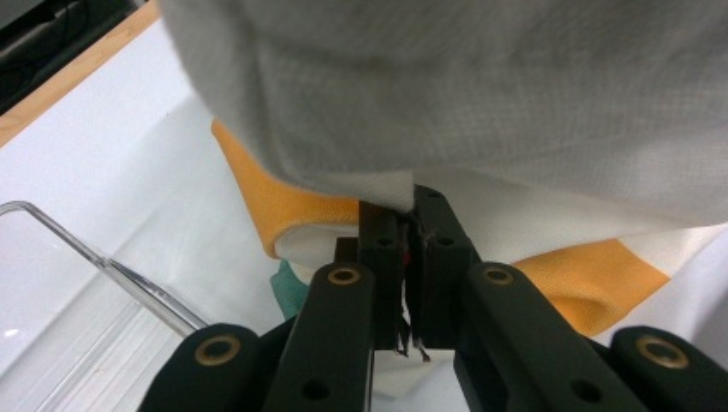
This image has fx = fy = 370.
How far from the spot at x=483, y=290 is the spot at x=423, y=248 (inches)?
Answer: 0.6 inches.
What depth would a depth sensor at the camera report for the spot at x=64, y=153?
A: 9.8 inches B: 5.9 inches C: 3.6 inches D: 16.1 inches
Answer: A
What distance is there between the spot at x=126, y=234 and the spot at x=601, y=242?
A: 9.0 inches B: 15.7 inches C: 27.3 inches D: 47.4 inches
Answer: A
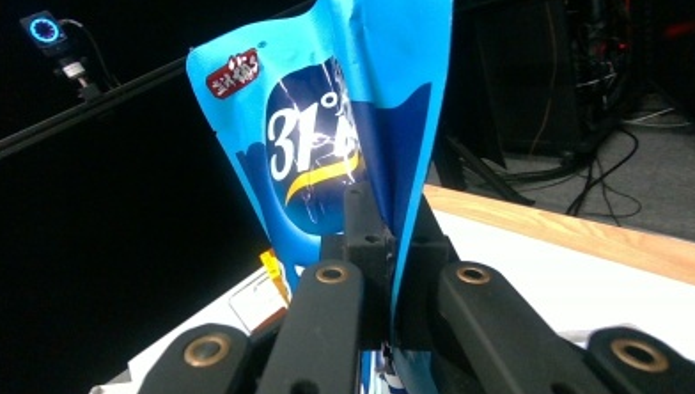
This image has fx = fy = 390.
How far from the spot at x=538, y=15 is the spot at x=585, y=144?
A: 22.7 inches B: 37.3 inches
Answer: A
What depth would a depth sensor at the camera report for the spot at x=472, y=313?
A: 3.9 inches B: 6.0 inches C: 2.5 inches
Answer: C
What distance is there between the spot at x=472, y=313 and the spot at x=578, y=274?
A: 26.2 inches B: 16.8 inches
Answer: B
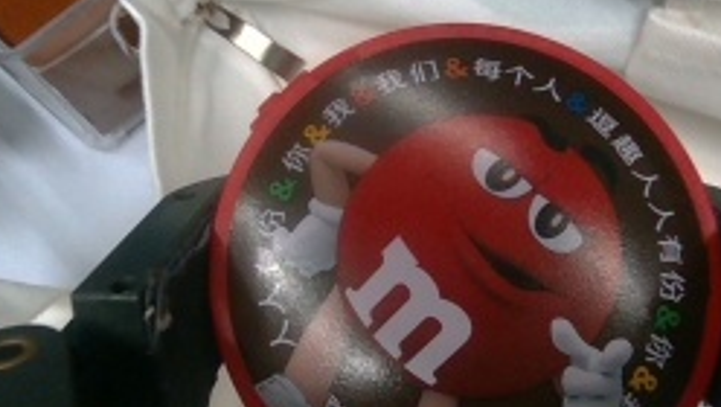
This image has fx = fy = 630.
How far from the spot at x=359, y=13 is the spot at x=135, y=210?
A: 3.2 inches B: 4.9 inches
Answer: B
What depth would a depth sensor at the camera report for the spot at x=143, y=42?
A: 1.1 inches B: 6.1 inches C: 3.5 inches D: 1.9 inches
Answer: B
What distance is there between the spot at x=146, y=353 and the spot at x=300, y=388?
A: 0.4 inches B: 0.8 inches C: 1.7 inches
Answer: B
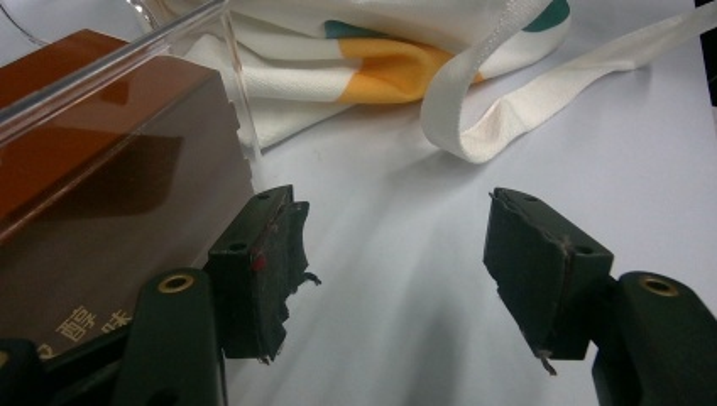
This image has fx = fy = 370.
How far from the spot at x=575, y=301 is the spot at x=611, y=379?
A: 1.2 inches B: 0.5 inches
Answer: B
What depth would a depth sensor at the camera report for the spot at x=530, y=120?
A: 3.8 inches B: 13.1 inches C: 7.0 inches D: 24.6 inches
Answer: C
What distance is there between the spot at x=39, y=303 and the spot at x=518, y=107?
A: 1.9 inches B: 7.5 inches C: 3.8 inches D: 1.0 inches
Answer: B
